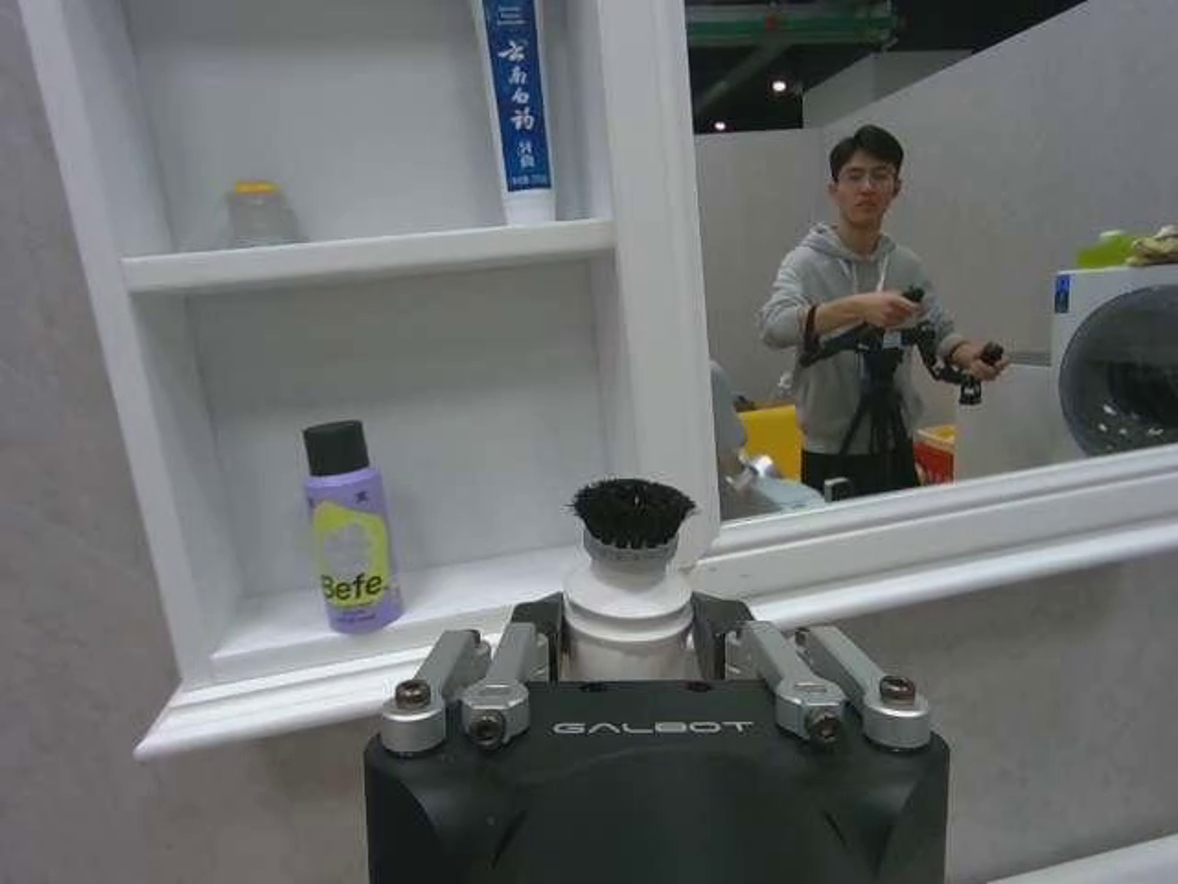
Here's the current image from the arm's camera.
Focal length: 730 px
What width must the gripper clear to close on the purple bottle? 3.8 centimetres
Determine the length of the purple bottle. 11.3 centimetres
